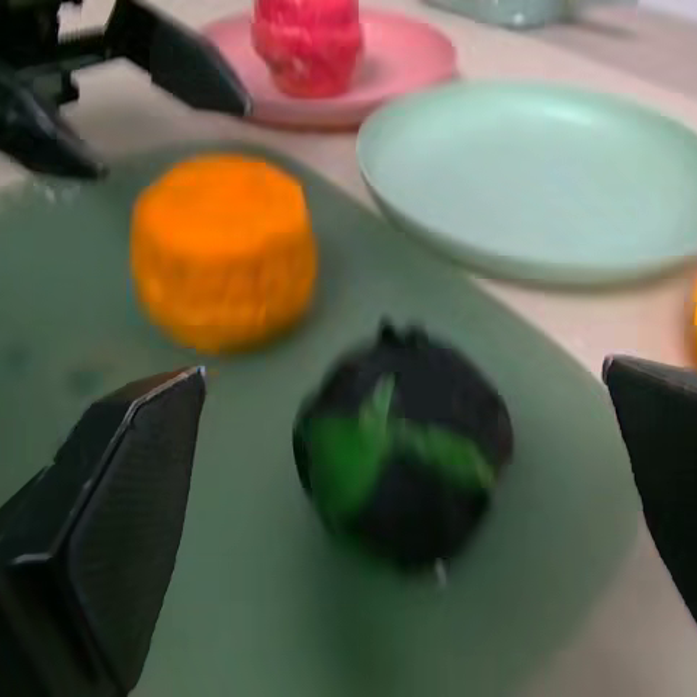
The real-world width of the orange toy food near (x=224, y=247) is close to sixty-five millimetres.
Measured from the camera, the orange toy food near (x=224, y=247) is one hundred eighty-seven millimetres away.
